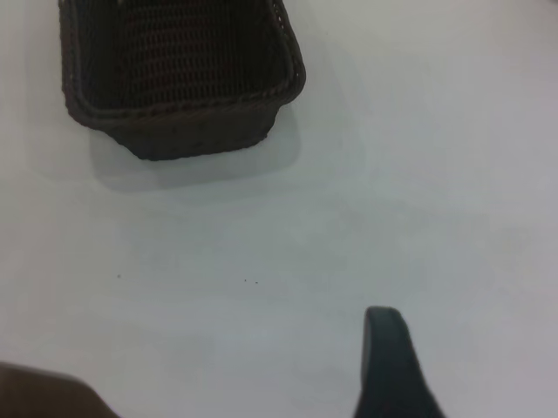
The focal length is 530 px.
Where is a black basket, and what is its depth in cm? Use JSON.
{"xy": [174, 113], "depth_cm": 42.5}
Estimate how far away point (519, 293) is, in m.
0.47
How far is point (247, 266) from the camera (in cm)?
46.8
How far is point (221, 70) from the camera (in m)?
0.57
